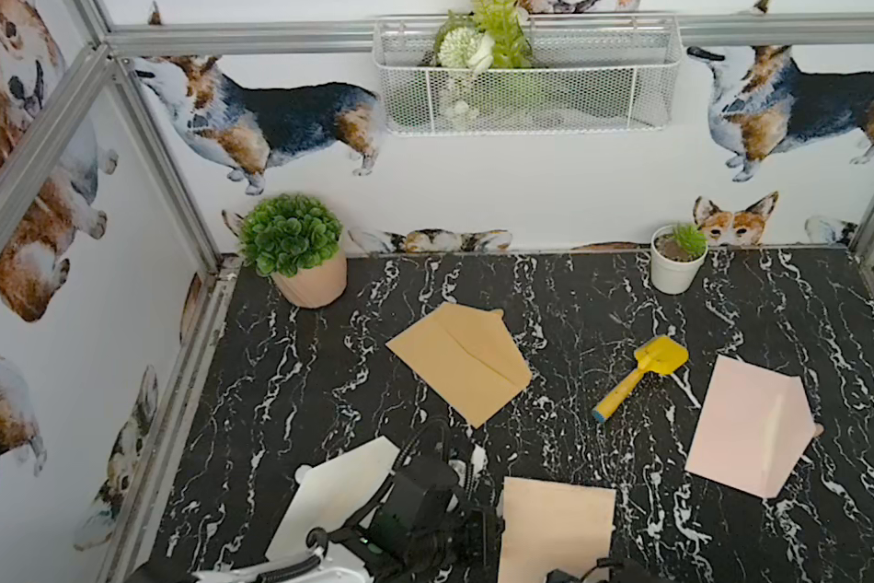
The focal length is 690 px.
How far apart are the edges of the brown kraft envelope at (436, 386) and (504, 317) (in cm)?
15.3
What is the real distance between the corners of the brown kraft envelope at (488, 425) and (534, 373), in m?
0.107
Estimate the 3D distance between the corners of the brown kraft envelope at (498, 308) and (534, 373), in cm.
12.2
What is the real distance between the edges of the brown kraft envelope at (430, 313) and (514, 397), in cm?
21.0
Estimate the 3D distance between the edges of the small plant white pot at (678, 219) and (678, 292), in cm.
12.6
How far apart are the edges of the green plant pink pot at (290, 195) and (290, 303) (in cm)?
17.8
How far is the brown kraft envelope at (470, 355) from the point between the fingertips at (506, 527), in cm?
30.0
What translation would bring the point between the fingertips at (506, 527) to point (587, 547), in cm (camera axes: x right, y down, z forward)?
10.5, 2.8, 0.7
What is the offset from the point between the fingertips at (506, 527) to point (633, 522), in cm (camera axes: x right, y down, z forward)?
17.0, 0.5, 3.7
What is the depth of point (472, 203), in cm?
121.1
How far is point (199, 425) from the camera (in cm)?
102.6
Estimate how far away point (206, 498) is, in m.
0.948
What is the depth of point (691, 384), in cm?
106.6
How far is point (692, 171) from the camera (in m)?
1.156
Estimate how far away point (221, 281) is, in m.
1.242
